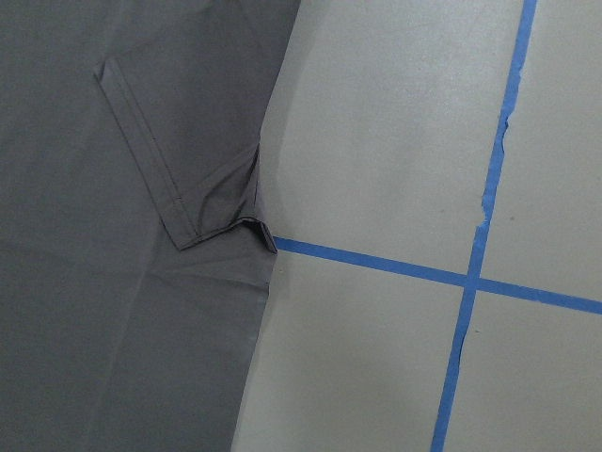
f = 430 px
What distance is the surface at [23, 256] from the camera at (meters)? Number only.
0.379
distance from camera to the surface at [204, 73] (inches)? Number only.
14.5
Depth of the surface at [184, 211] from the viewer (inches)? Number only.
14.4
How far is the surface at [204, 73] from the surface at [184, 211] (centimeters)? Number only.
11.8
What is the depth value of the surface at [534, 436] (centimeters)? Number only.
34.7
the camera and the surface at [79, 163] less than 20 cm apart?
No
